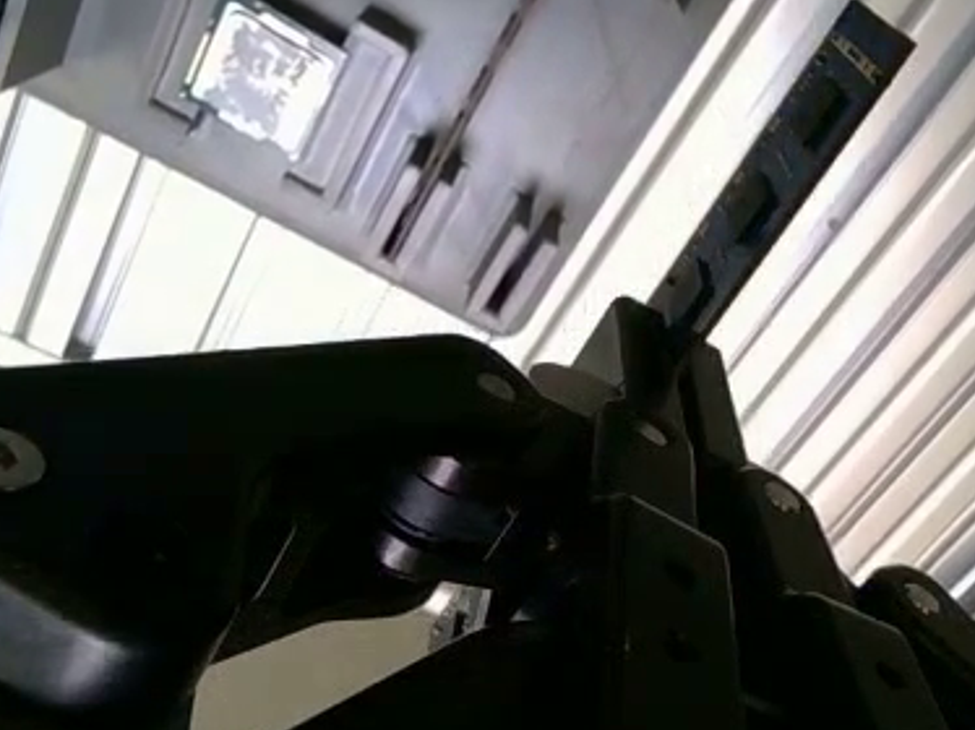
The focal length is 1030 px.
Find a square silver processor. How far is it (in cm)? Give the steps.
Pixel: (267, 74)
Edge pixels: (203, 41), (325, 106)
Apparent size = √((325 - 203)² + (106 - 41)²) = 138 px
Real size ≈ 3.7 cm
Distance = focal length × real size / apparent size = 1030 × 3.7 / 138 = 27.6 cm
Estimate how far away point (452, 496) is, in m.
0.104
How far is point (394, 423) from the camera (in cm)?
9.7
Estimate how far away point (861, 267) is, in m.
0.344
